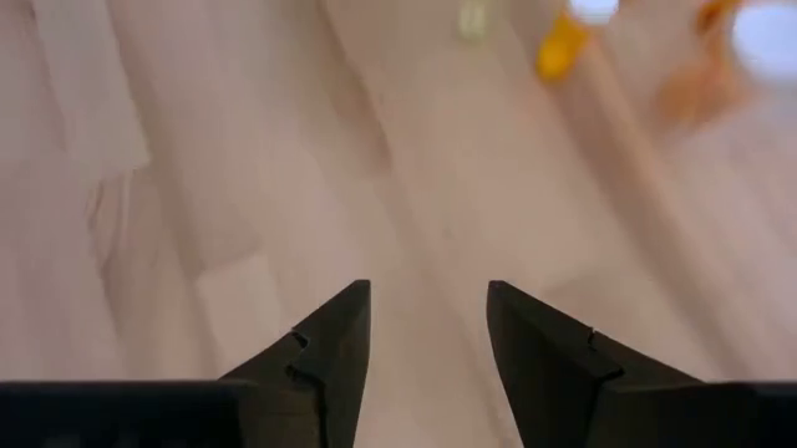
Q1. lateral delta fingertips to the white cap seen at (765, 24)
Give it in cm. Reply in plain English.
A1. Measured left/right from the fingertips, the white cap seen at (765, 24) sits 16.8 centimeters to the right.

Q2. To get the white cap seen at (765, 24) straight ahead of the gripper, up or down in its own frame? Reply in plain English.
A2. In the gripper's own frame, pointing straight at the white cap seen at (765, 24) requires the gripper to move up.

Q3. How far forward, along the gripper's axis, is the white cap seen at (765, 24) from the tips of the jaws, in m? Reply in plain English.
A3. To be level with the white cap seen at (765, 24), the gripper must still advance 0.121 meters.

